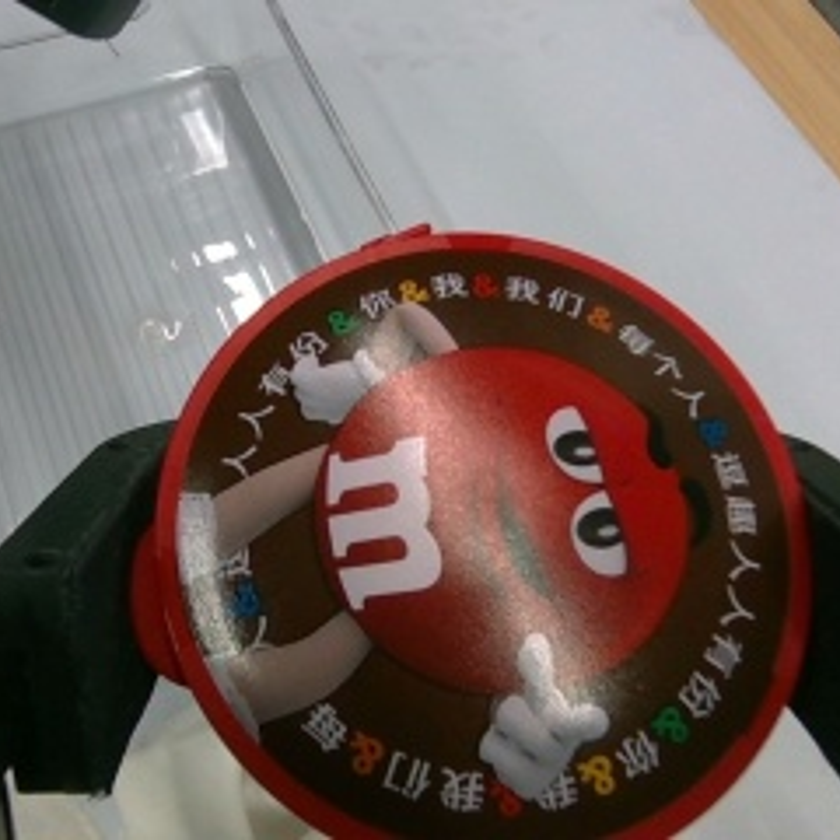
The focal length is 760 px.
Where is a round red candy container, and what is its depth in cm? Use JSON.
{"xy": [484, 540], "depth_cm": 7.9}
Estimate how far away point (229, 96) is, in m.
0.35
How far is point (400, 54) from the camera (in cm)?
37.5
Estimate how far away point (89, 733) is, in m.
0.07
